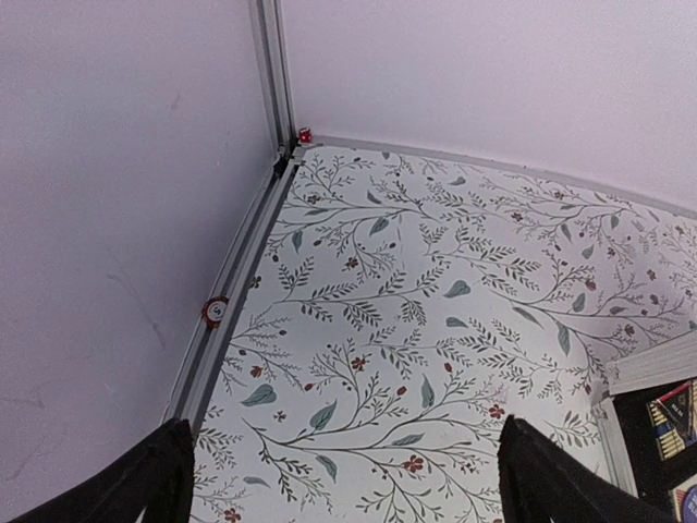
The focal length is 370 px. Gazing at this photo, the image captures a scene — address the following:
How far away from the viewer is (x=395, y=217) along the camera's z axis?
0.439 metres

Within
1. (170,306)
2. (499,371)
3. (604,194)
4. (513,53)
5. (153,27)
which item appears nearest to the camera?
(153,27)

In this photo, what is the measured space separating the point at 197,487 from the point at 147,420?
9.2cm

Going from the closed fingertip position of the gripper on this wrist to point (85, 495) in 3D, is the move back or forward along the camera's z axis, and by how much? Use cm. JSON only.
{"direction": "back", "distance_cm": 4.2}

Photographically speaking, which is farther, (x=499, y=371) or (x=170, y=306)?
(x=170, y=306)

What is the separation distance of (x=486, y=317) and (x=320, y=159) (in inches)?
11.83

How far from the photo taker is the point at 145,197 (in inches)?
11.28

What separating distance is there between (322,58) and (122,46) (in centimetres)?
29.3

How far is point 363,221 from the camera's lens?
1.429ft

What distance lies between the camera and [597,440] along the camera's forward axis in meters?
0.273

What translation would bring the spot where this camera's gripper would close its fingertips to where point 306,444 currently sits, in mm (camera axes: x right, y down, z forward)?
(-34, 110, 199)

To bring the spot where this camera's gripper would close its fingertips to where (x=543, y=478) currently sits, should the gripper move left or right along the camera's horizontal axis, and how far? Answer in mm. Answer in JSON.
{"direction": "right", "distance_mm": 45}

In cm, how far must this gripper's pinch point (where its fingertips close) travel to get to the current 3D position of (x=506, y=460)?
4.6

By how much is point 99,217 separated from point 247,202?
10.63 inches

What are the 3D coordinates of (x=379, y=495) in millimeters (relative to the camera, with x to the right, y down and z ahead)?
(29, 199, 265)

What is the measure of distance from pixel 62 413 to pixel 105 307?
9.2cm

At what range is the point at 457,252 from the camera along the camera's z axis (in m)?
0.406

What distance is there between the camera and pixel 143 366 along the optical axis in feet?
1.011

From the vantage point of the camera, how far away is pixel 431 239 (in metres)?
0.418

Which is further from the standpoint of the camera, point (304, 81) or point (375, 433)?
point (304, 81)

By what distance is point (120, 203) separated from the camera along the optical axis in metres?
0.257

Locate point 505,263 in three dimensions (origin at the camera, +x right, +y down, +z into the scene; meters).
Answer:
(0.183, 0.007, 0.397)

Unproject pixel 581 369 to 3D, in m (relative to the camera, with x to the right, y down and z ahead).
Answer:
(0.244, 0.117, 0.318)

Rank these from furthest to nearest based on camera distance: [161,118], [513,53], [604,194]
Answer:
[604,194]
[513,53]
[161,118]

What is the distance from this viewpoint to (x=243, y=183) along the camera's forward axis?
0.475 meters

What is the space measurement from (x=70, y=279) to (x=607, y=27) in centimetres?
59.4

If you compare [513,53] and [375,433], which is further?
[513,53]
